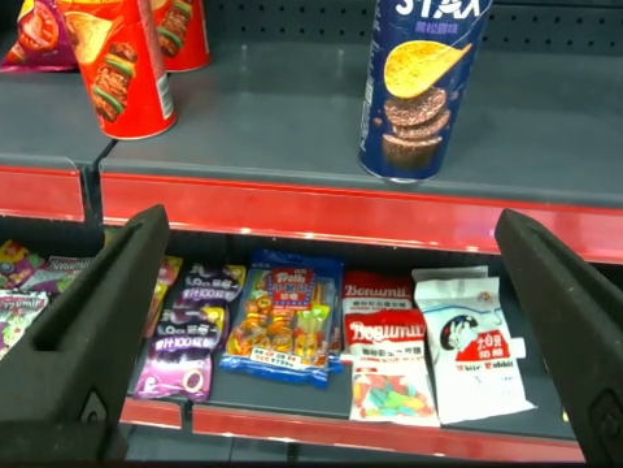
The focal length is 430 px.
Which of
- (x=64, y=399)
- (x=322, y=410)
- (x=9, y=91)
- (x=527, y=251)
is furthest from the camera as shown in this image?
(x=322, y=410)

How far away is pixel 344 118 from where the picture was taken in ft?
1.27

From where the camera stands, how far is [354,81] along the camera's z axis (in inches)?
17.66

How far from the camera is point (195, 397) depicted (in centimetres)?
59.8

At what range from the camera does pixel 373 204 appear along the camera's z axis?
0.31 metres

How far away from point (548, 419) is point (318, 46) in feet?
1.95

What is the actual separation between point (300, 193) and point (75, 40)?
0.20 metres

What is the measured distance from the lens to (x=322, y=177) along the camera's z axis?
1.038ft

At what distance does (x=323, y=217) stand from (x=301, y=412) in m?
0.38

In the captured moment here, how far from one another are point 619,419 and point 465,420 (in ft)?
1.94

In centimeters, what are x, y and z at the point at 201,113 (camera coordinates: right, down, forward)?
(-10.0, -11.0, 39.1)

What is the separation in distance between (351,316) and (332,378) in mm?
102

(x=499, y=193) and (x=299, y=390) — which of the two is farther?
(x=299, y=390)

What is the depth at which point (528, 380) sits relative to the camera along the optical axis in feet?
2.11

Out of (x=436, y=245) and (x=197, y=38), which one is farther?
(x=197, y=38)

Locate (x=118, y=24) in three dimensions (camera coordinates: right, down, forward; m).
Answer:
(-0.136, -0.148, 0.300)

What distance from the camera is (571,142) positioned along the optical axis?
1.210 ft

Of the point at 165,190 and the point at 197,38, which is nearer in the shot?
the point at 165,190

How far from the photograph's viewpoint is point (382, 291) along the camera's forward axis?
2.363 ft

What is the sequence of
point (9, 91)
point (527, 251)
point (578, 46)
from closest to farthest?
point (527, 251)
point (9, 91)
point (578, 46)

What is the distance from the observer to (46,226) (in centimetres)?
80.1

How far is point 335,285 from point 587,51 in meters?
0.47

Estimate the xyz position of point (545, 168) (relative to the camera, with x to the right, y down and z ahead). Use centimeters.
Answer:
(18.2, -5.1, 33.5)
